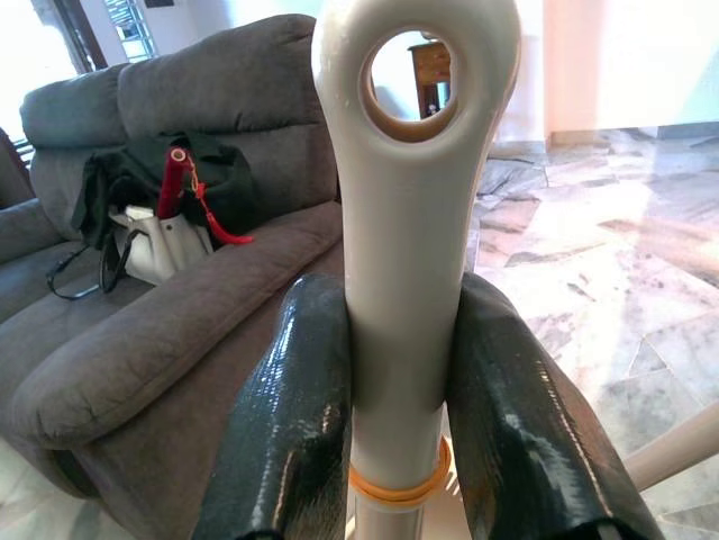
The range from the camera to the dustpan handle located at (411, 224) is 67 mm.
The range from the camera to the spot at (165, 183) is 800 mm.
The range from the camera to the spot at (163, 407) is 668 mm.
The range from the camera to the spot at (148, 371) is 643 mm.
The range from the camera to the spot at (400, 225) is 67 mm.
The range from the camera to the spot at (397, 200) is 65 mm.
